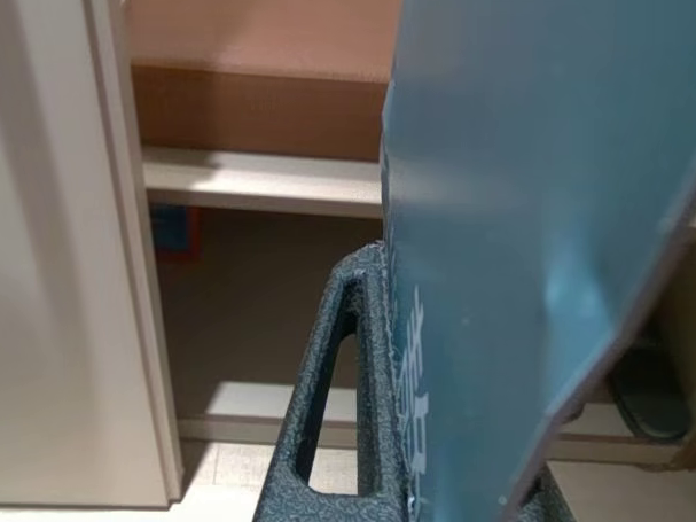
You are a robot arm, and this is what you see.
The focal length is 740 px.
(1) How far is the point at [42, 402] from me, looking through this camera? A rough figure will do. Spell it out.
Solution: seventy-three centimetres
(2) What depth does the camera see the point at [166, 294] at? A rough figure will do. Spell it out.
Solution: one hundred six centimetres
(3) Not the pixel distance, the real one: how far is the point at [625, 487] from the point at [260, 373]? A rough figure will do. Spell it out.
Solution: fifty-one centimetres
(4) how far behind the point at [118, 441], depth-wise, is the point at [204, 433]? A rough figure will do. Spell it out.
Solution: seventeen centimetres
